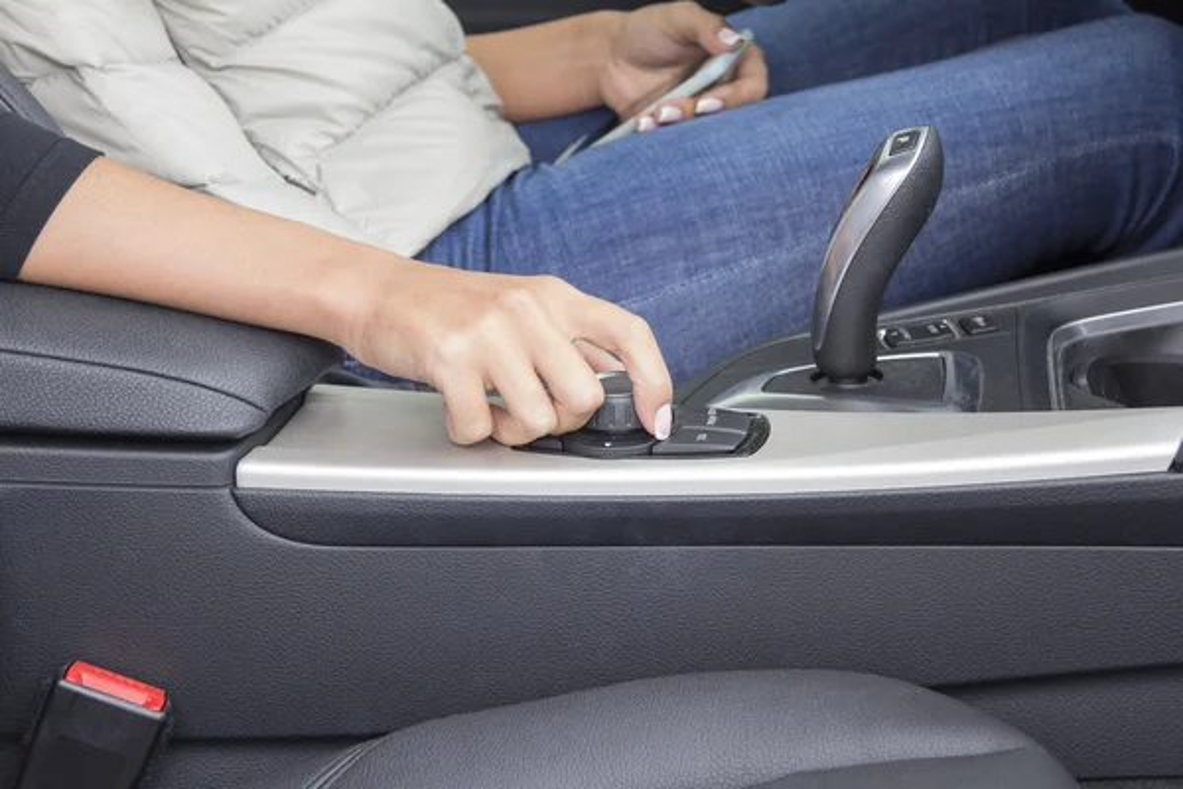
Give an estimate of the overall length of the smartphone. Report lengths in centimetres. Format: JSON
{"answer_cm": 14.1}
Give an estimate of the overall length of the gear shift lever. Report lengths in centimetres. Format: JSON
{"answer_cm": 11.8}
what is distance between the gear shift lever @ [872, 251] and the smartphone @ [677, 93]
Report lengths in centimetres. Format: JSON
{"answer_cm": 39.4}
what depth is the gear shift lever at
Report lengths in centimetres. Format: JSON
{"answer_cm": 103.9}
